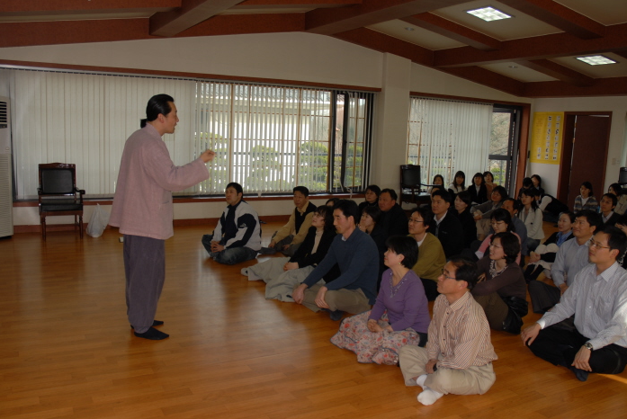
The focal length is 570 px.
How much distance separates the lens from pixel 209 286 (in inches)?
211

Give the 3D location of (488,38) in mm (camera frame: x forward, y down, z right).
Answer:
(8910, -2662, 2723)

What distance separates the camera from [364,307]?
4429mm

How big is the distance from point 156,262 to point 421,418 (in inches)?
75.7

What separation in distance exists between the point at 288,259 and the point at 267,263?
0.21m

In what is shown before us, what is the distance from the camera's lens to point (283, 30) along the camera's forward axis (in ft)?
28.8

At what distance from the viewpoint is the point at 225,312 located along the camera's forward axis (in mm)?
4580

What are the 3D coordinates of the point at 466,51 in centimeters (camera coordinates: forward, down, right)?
(975, -269, 260)

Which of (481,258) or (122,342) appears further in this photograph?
(481,258)

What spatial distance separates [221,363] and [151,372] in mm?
433

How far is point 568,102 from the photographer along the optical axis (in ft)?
38.2

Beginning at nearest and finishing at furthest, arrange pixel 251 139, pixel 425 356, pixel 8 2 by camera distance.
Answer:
pixel 425 356, pixel 8 2, pixel 251 139

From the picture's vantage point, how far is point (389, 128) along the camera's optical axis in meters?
10.1

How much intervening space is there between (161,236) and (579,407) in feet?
8.77

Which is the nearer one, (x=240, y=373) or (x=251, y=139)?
(x=240, y=373)

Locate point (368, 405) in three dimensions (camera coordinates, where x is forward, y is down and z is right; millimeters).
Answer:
(3050, 1059, 295)

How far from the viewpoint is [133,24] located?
769cm

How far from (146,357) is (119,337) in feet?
1.39

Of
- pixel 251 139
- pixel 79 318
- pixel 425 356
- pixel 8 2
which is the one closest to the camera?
pixel 425 356

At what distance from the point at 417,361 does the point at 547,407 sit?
0.73 m

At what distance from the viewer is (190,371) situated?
3.39 meters

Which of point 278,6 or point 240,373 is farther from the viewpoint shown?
point 278,6

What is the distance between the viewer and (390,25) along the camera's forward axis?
364 inches
